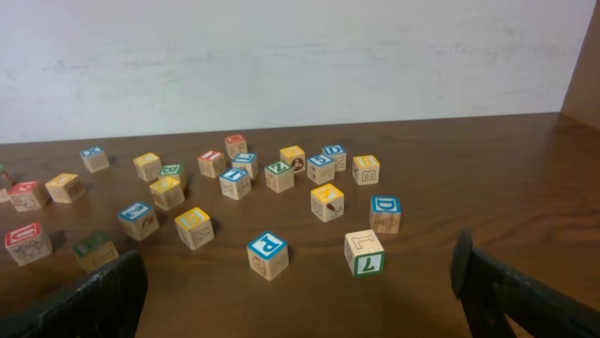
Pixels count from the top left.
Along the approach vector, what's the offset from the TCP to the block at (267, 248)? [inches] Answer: Something like 6 inches.
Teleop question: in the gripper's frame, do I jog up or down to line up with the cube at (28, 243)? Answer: Shift down.
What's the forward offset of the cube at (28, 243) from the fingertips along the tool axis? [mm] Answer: 189 millimeters along the approach axis.
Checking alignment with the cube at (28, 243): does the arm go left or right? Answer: My answer: left.
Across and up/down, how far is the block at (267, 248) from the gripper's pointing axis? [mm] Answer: You'd move 30 millimeters left and 123 millimeters down.
